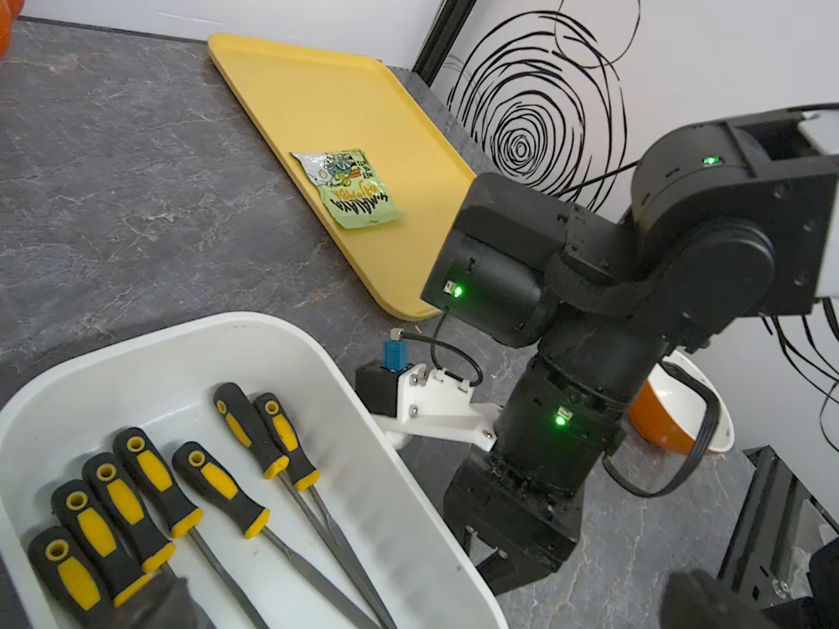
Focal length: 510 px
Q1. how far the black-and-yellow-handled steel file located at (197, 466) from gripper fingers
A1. Approximately 22.1 cm.

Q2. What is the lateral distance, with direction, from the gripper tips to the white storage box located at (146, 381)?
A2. 15.0 cm left.

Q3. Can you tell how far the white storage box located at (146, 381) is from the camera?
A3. Approximately 27.1 cm.

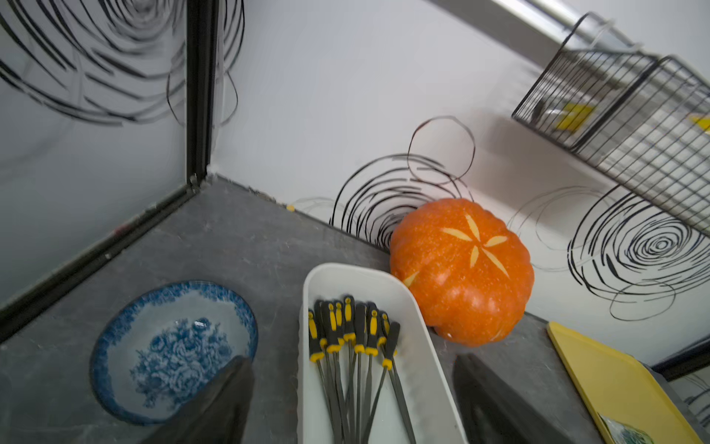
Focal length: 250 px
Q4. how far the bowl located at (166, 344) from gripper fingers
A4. Approximately 24.1 cm.

